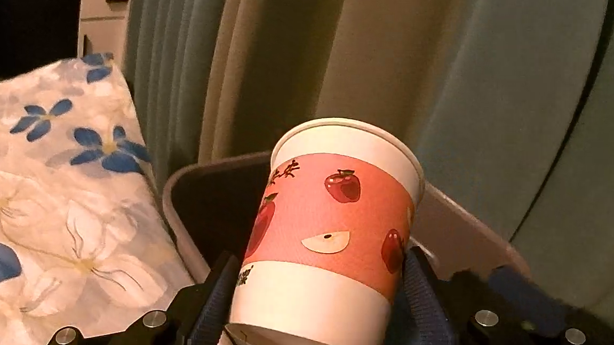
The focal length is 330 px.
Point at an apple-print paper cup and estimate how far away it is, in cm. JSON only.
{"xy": [331, 246], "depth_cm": 9.6}
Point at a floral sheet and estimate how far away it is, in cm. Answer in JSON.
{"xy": [58, 209], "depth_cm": 19.3}
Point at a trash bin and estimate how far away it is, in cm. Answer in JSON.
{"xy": [197, 176], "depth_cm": 21.8}
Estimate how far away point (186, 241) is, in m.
0.164
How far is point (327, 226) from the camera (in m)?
0.099
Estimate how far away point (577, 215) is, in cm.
19.5
